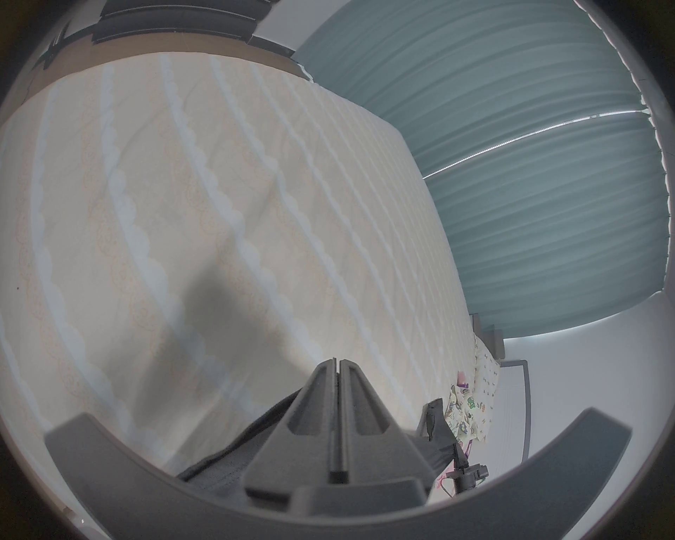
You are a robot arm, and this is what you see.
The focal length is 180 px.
> If you measured from the camera, would the spot at pixel (377, 154) or the spot at pixel (246, 226) be closer?
spot at pixel (246, 226)
> What distance separates the spot at pixel (462, 278) from the camera (millimetres)?
1408
> Where along the depth axis is the spot at pixel (343, 180), counting from the camera (millimetres)?
290
> Report the depth value at the spot at pixel (260, 154). Answer in millimetres.
179
